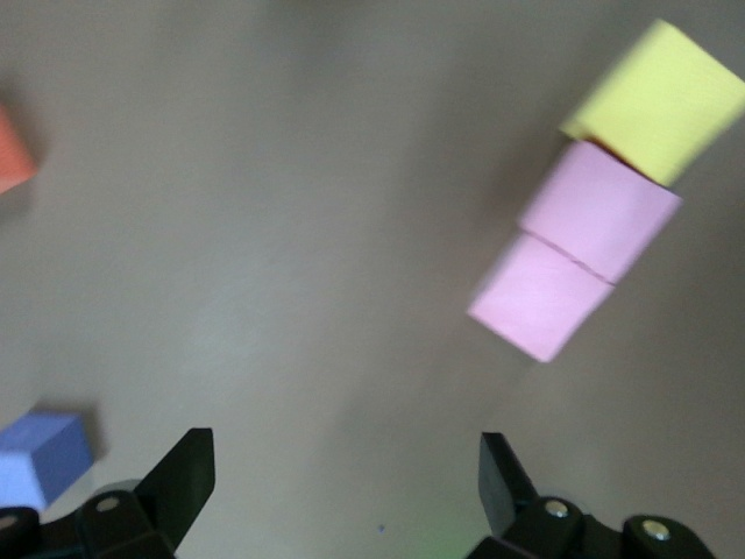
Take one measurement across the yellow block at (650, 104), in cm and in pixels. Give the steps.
Actual size ≈ 6.4 cm
Edge pixels: (612, 70), (701, 149)
Size in the image = sqrt((701 - 612)^2 + (149 - 70)^2) = 119 px
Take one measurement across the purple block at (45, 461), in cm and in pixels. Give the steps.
Actual size ≈ 8.9 cm
Edge pixels: (45, 412), (45, 507)
Size in the image = 507 - 412 = 95 px
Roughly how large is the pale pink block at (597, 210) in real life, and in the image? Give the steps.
Actual size ≈ 6.7 cm
Edge pixels: (548, 180), (649, 242)
Size in the image = sqrt((649 - 548)^2 + (242 - 180)^2) = 119 px
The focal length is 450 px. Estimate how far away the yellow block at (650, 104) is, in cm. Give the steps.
Distance = focal length * actual size / size in the image = 450 * 6.4 / 119 = 24.2 cm
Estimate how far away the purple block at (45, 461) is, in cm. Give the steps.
Distance = focal length * actual size / size in the image = 450 * 8.9 / 95 = 42.2 cm
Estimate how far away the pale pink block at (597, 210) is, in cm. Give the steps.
Distance = focal length * actual size / size in the image = 450 * 6.7 / 119 = 25.3 cm
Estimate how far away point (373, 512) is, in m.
0.421
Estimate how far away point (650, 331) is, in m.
0.331
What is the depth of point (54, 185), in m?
0.372
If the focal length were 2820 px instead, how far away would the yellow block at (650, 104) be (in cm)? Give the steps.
Distance = focal length * actual size / size in the image = 2820 * 6.4 / 119 = 151.7 cm
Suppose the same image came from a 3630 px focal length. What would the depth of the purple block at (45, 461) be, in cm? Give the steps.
Distance = focal length * actual size / size in the image = 3630 * 8.9 / 95 = 340.1 cm
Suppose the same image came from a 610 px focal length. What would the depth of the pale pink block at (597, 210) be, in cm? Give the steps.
Distance = focal length * actual size / size in the image = 610 * 6.7 / 119 = 34.3 cm
